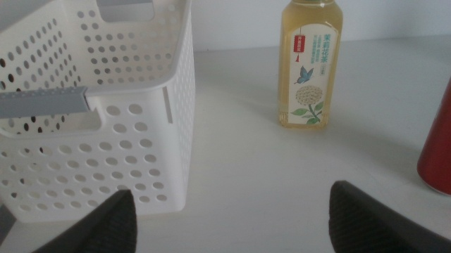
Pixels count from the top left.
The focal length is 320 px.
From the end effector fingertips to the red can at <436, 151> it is 9 in.
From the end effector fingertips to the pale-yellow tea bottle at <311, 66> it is 10 in.
